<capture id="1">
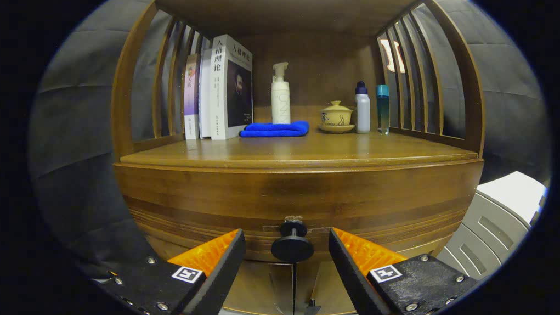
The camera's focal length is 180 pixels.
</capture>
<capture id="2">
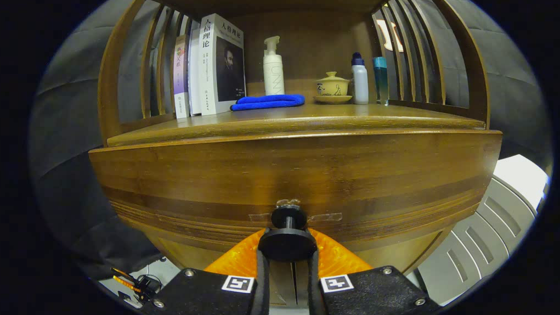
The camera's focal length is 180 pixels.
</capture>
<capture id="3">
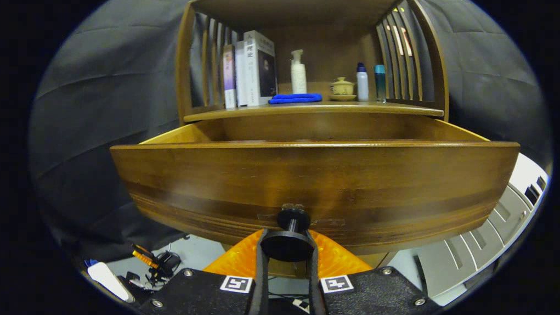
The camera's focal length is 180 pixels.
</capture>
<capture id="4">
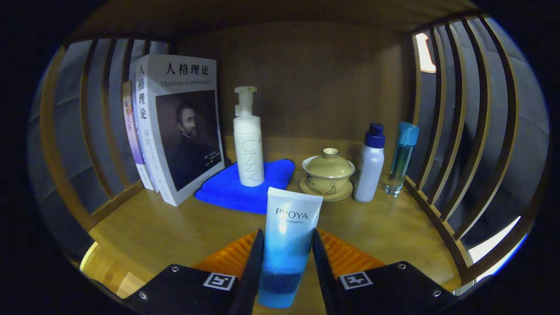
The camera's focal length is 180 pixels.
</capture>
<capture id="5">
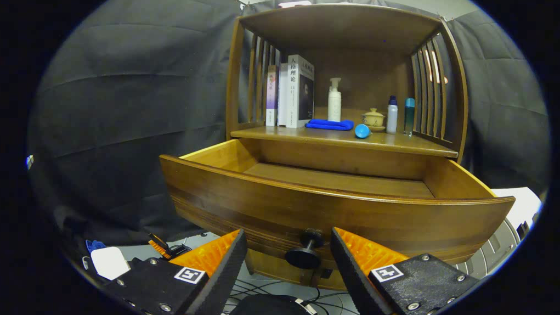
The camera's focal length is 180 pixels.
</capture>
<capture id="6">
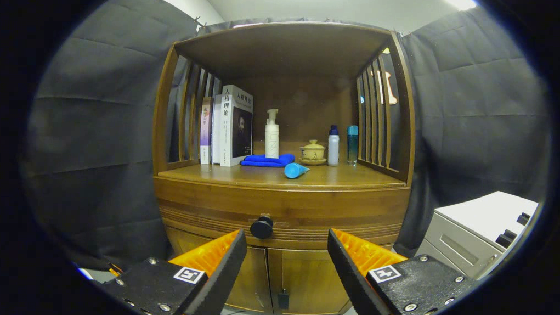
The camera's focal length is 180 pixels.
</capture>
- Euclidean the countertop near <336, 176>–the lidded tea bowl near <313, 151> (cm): 16
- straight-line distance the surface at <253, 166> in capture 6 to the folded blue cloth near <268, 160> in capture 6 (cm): 5
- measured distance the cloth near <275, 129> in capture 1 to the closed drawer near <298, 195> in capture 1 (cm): 22
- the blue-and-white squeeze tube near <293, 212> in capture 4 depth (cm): 12
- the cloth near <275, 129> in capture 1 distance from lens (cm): 35
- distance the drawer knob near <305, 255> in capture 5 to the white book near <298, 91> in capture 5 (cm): 49
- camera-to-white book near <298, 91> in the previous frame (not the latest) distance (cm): 50
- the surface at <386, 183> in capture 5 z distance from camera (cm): 38
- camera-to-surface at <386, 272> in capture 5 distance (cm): 6
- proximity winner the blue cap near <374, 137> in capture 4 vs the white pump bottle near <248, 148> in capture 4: blue cap
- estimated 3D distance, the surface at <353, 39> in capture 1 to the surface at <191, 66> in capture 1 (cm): 48
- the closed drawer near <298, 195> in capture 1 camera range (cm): 16
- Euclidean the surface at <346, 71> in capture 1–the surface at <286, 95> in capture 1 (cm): 22
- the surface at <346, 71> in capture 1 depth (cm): 44
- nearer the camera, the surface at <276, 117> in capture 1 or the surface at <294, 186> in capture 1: surface at <294, 186> in capture 1
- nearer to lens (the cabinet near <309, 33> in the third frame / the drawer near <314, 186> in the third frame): drawer
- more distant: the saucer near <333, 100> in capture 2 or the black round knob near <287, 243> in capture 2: saucer
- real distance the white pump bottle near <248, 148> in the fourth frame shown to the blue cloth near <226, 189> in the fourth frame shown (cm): 8
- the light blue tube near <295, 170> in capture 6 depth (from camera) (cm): 34
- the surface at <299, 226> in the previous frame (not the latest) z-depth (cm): 16
